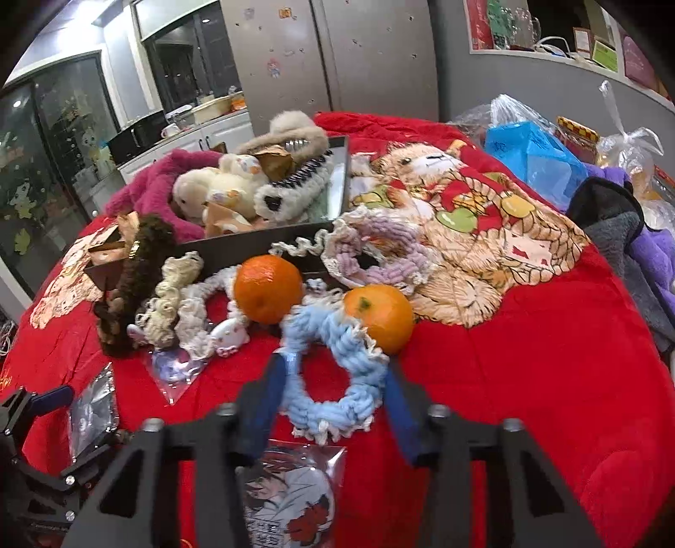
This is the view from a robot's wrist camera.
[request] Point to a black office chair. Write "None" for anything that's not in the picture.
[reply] None
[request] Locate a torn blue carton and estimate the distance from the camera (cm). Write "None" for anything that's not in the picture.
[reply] None
[request] Range to the surface at x=411, y=479? Use cm. Number only.
[reply] 8.5
[request] I need to know which is nearer the camera, the surface at x=241, y=347 or the bagged anime badge at x=291, y=498. Write "None" for anything that's not in the picture.
[reply] bagged anime badge at x=291, y=498
